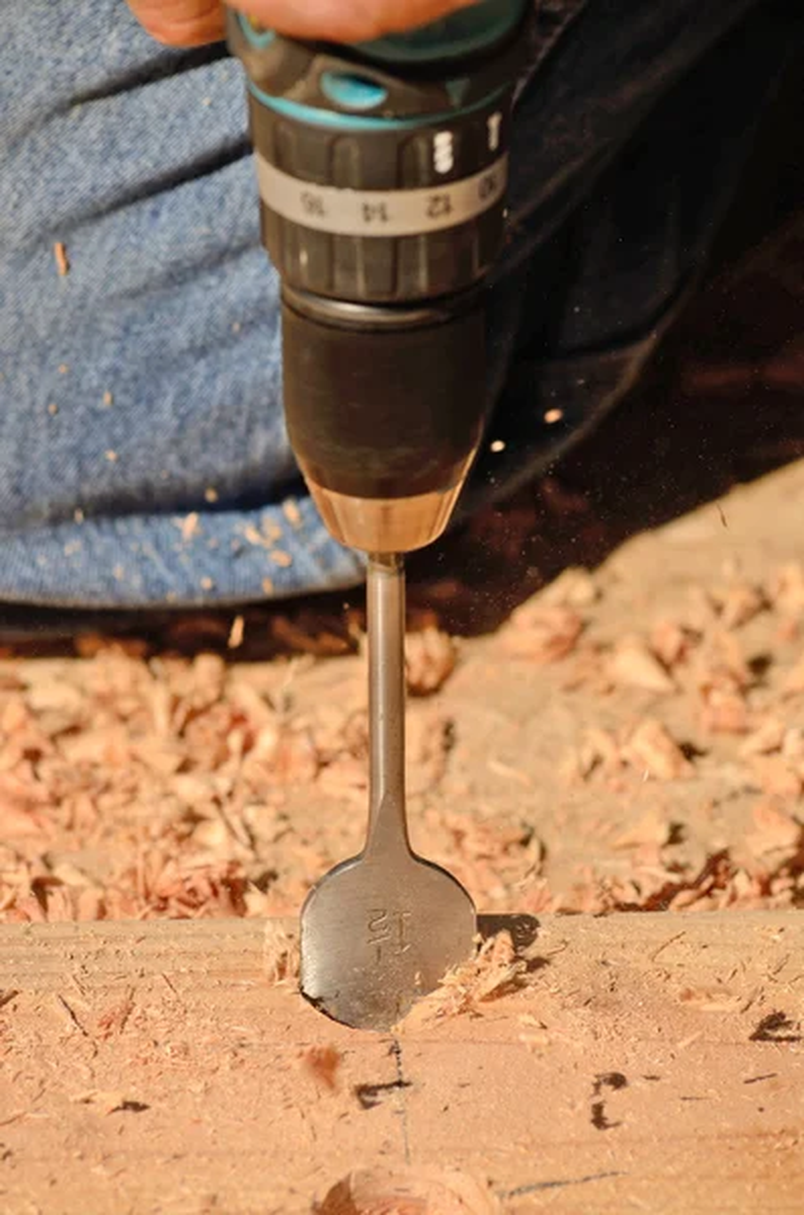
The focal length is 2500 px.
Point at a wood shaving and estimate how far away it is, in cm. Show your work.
Location: (472, 983)
Edges: (402, 1029), (515, 954)
Span in the image = sqrt((515 - 402)^2 + (1029 - 954)^2) = 136 px
Physical span ≈ 2.9 cm
Distance from the camera = focal length * physical span / span in the image = 2500 * 2.9 / 136 = 53.3 cm
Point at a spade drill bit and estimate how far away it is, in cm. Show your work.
Location: (387, 879)
Edges: (379, 1025), (395, 555)
Span in the image = sqrt((395 - 379)^2 + (1025 - 555)^2) = 470 px
Physical span ≈ 10.1 cm
Distance from the camera = focal length * physical span / span in the image = 2500 * 10.1 / 470 = 53.7 cm
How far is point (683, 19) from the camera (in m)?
0.69
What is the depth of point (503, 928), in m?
0.56
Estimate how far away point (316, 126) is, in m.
0.45
